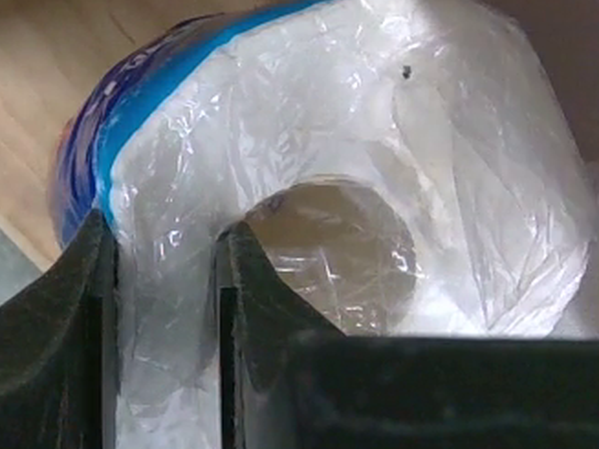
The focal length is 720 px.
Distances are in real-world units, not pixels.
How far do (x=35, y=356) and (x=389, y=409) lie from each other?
51 millimetres

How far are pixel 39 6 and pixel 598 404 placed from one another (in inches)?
8.84

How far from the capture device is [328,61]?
145 mm

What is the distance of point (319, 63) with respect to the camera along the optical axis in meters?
0.14

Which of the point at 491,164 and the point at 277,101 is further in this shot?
the point at 491,164

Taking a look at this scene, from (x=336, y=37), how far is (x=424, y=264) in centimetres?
5.3

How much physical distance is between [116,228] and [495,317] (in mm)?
91

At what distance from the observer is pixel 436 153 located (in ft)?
0.53

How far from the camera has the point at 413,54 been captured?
15.7cm

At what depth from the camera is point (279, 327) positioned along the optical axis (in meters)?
0.09

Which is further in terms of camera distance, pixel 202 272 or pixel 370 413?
pixel 202 272

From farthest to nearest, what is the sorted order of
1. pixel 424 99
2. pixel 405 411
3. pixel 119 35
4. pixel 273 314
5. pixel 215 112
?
pixel 119 35 > pixel 424 99 > pixel 215 112 > pixel 273 314 > pixel 405 411

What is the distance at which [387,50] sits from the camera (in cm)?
15.4

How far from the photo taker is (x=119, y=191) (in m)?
0.12

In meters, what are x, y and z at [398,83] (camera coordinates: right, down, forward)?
(0.021, -0.030, 0.155)

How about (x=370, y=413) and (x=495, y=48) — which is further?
(x=495, y=48)

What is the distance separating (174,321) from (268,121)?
0.04 meters

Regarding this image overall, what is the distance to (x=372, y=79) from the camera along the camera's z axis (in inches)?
5.94

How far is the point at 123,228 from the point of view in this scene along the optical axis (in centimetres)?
12.5

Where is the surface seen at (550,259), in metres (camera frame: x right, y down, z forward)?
(0.057, 0.008, 0.176)

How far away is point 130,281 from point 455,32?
0.325 feet

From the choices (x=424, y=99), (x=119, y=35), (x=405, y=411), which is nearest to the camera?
(x=405, y=411)

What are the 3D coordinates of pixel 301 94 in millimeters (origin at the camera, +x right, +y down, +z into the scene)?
(0, -26, 141)
